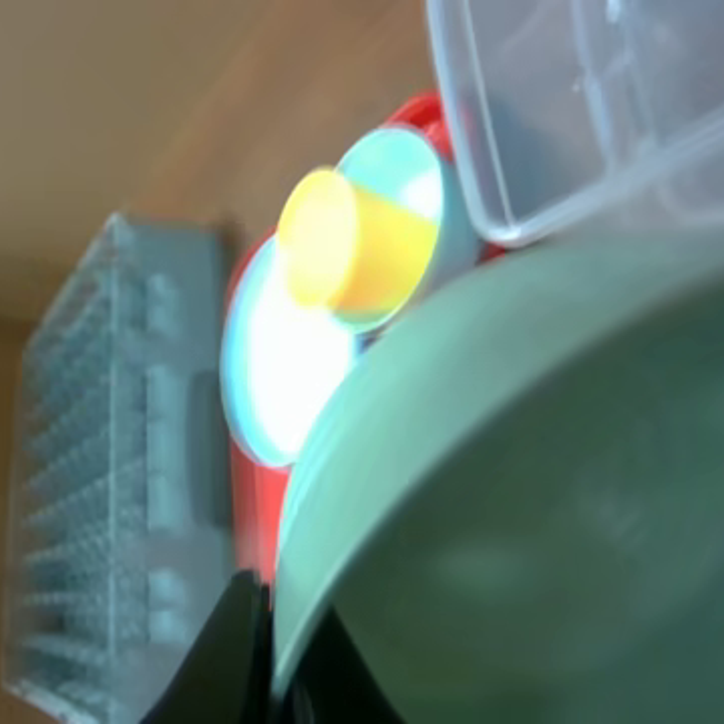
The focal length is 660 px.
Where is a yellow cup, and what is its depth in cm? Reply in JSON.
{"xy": [356, 242], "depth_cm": 33.0}
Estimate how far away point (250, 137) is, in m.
0.678
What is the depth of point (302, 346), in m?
0.535
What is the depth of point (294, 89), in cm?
60.2
